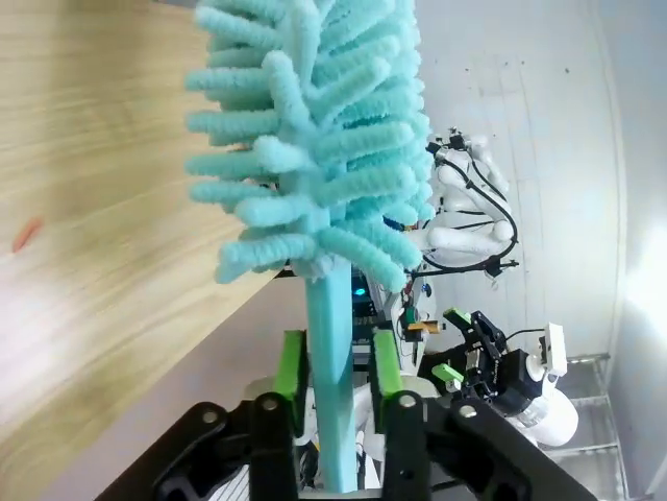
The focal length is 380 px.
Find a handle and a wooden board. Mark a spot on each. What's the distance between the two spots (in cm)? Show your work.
Handle: pixel (334, 355), depth ≈ 12.2 cm
Wooden board: pixel (95, 261), depth ≈ 13.9 cm
Difference in the image plane ≈ 10.6 cm
Depth difference = 13.9 - 12.2 = 1.7 cm
Total distance = √(difference in the image plane² + depth difference²) = √(10.6² + 1.7²) = 10.7 cm
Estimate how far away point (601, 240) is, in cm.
274.2
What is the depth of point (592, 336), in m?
3.096
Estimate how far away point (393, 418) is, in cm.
9.7
